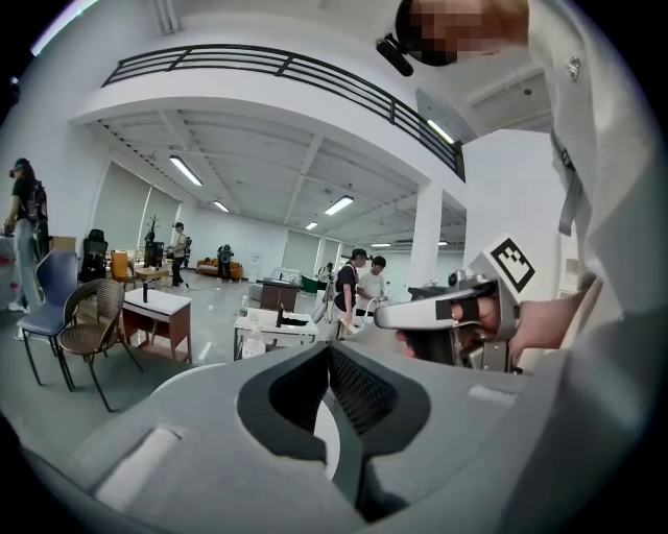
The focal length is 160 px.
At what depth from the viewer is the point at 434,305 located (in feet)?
0.437

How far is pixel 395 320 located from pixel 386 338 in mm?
1009

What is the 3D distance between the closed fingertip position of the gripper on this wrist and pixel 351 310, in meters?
1.840

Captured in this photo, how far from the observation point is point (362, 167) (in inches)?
86.07

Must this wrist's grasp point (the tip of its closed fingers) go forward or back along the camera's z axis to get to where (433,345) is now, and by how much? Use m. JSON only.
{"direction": "forward", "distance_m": 0.033}

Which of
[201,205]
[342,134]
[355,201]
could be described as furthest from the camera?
[201,205]

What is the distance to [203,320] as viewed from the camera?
221.2 centimetres

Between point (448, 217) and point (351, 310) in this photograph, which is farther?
point (448, 217)

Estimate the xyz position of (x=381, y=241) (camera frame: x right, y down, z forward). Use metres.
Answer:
(1.706, -0.785, 5.067)

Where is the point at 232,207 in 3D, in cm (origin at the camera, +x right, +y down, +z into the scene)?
(-319.6, -188.9, 446.2)

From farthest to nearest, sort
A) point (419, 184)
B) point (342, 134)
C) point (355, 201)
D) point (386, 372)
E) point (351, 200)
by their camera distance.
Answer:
point (355, 201), point (351, 200), point (419, 184), point (342, 134), point (386, 372)

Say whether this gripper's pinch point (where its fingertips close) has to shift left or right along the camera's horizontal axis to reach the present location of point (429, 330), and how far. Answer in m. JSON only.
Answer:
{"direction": "right", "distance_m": 0.088}

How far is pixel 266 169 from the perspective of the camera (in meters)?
2.644

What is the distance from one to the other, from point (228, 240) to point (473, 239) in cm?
624.6

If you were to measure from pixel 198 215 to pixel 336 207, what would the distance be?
464.8cm

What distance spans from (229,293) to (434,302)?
191.72 inches

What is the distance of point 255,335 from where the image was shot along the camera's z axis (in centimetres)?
39.6

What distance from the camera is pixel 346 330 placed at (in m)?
1.760

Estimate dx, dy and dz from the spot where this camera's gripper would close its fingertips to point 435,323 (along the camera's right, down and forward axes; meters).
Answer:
(0.092, 0.003, 0.018)

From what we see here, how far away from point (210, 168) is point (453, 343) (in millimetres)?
4167

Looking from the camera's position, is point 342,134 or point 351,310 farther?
point 351,310

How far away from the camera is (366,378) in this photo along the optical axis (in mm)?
68

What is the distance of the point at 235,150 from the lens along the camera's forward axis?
2.030m

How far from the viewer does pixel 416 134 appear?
179.0 cm

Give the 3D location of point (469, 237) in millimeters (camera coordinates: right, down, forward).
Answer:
(2220, -442, 2013)

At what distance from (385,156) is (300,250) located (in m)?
4.022

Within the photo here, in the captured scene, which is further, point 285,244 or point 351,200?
point 285,244
